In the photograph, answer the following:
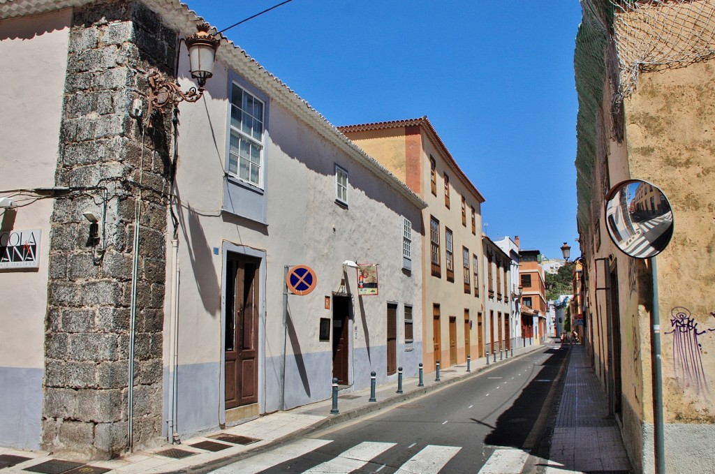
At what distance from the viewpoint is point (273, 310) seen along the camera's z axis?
440 inches

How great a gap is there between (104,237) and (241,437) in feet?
11.9

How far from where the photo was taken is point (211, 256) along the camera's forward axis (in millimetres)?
9383

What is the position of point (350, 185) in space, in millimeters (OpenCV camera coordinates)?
(-177, -1381, 15586)

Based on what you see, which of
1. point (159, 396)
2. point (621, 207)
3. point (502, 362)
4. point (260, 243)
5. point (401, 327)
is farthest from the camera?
point (502, 362)

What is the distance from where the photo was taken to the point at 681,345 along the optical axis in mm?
5727

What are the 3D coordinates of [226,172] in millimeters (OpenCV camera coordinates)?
(-2206, -1083, 9828)

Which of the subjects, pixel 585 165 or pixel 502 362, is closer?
pixel 585 165

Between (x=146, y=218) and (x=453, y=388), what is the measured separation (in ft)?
39.5

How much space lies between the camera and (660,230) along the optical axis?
4.82 m

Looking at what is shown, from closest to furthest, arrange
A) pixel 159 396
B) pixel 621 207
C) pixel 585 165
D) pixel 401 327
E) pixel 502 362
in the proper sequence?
pixel 621 207 → pixel 159 396 → pixel 585 165 → pixel 401 327 → pixel 502 362

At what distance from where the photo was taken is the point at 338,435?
31.3ft

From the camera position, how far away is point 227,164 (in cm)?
988

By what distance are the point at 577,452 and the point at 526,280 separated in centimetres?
6300

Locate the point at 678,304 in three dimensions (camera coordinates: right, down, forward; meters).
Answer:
(3.18, 0.66, 5.79)

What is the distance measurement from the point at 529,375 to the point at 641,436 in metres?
16.5

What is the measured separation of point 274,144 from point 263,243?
2.08 metres

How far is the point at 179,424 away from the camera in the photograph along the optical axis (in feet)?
27.3

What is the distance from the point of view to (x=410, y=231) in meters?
21.0

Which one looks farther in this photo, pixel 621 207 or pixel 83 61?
pixel 83 61

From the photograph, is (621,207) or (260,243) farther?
(260,243)

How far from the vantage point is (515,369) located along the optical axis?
24641 mm

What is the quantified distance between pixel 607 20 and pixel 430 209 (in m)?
17.1
